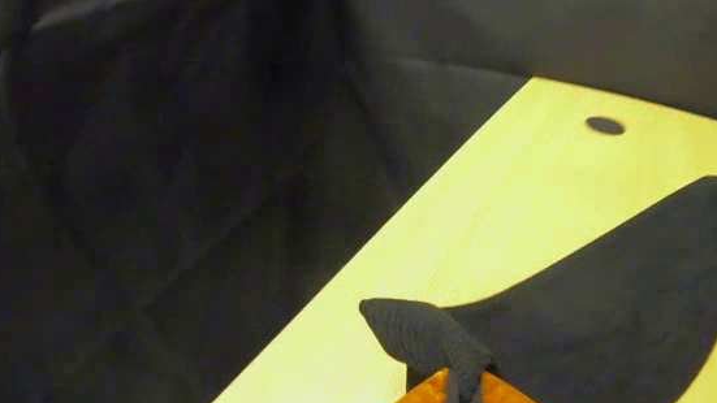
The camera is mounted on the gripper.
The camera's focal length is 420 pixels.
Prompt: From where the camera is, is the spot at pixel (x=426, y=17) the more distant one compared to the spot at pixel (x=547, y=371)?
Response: Yes

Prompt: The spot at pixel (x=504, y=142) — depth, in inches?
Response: 16.7 inches

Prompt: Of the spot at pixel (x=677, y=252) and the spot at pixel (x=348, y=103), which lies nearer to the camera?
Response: The spot at pixel (x=677, y=252)

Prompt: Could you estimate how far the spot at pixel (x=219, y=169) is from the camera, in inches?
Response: 21.4 inches

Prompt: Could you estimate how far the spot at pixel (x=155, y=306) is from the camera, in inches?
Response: 18.6 inches

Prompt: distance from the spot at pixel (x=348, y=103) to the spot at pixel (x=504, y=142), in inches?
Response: 18.4 inches

